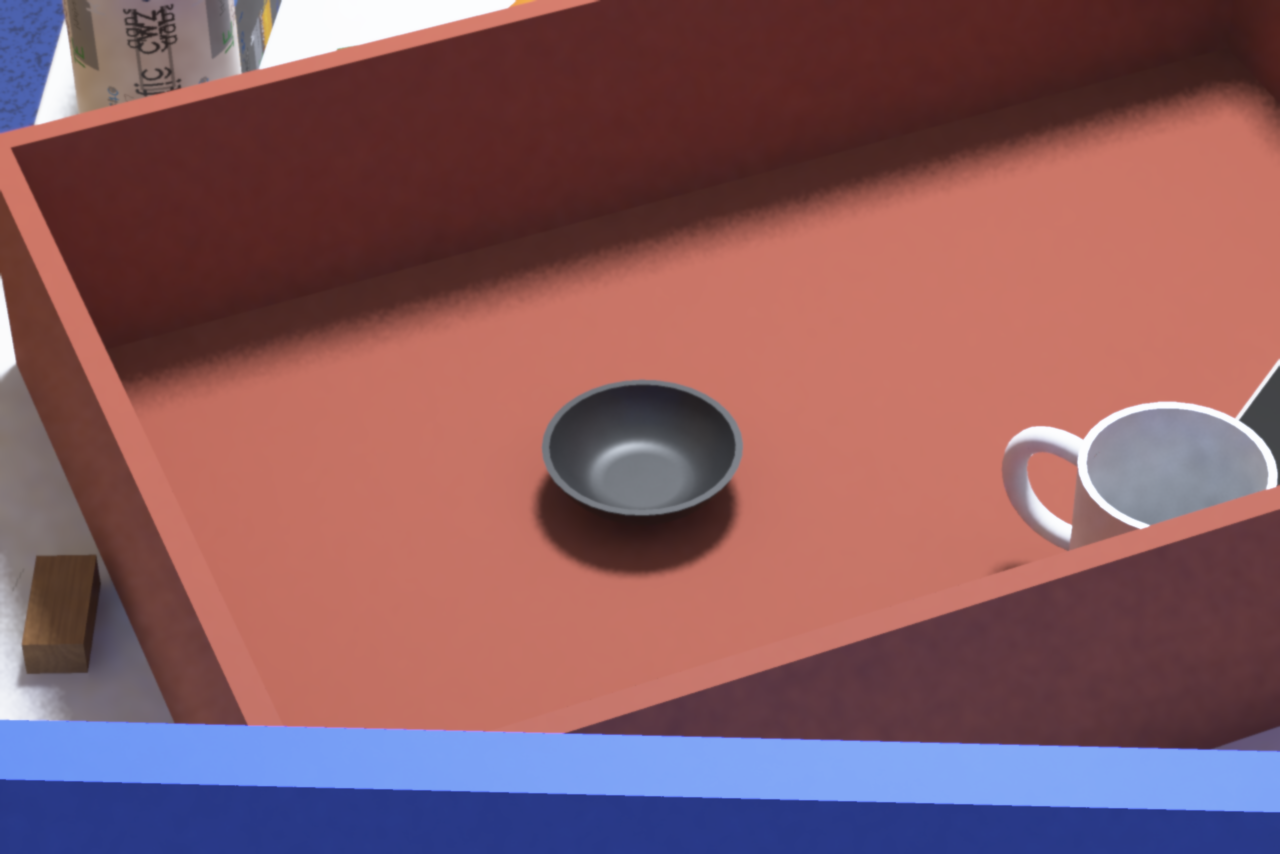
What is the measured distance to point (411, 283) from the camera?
152.5 cm

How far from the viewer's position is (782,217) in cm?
155.7

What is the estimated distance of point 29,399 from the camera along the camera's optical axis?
58.05 inches

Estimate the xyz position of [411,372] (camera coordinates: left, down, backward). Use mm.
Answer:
(97, -23, -1481)

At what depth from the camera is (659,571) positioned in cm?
138.9

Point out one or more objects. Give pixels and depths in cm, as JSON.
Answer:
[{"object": "block", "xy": [61, 614], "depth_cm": 135.5}]

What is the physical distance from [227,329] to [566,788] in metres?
0.682

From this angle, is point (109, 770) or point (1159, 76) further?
point (1159, 76)

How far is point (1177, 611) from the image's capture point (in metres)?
1.256

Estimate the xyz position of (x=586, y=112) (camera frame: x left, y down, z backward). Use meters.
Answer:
(0.023, -0.137, -1.517)

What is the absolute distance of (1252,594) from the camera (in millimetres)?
1268

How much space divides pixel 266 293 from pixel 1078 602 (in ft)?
1.443

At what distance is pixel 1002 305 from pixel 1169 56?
199mm

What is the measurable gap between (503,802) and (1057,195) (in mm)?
771

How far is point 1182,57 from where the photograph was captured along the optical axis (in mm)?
1642

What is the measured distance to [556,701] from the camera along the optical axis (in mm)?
1336

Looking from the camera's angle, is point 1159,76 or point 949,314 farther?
point 1159,76

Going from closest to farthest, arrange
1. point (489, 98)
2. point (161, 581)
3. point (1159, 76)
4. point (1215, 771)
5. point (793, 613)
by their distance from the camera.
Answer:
point (1215, 771) < point (161, 581) < point (793, 613) < point (489, 98) < point (1159, 76)
